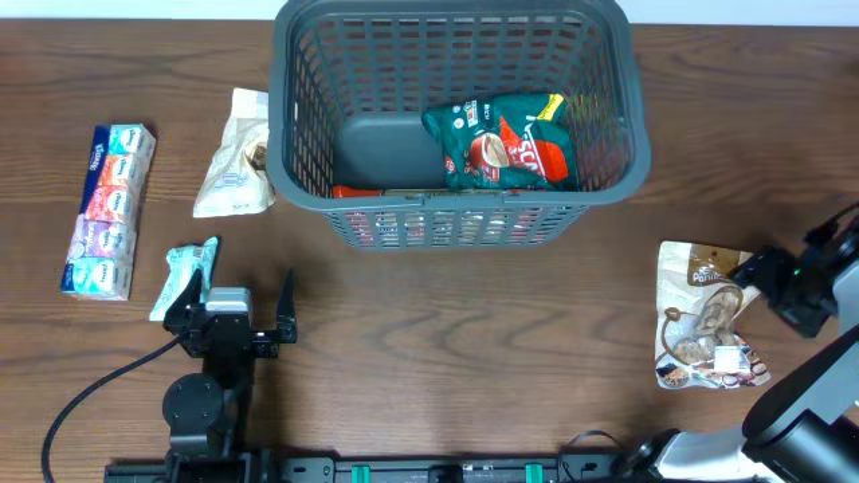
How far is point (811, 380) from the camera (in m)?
0.458
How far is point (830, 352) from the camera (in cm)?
46.6
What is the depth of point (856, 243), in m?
0.619
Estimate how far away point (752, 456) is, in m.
0.498
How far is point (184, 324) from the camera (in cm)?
67.7
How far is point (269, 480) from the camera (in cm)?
70.4
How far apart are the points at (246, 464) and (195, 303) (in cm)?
20.9
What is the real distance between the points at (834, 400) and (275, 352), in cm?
54.9
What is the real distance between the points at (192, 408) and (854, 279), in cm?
64.3
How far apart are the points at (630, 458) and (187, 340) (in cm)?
52.8
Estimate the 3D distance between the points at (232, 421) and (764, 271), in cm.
66.4
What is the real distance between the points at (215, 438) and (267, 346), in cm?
13.0
